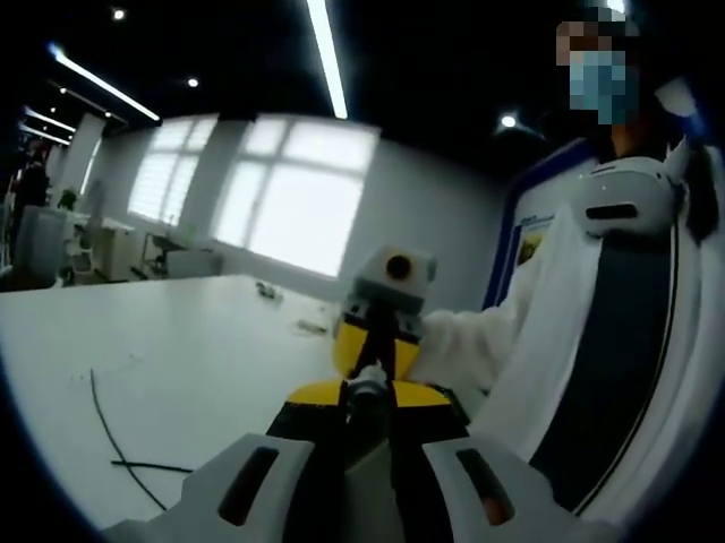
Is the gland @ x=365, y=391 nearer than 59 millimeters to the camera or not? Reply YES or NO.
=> NO.
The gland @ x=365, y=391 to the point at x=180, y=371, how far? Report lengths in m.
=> 0.643 meters.
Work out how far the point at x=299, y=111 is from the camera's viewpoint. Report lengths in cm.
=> 238.7 centimeters.
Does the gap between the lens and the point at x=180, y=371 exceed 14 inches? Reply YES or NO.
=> YES.
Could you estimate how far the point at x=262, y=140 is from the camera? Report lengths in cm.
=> 242.7 centimeters.
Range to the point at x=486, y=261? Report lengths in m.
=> 2.413 meters.
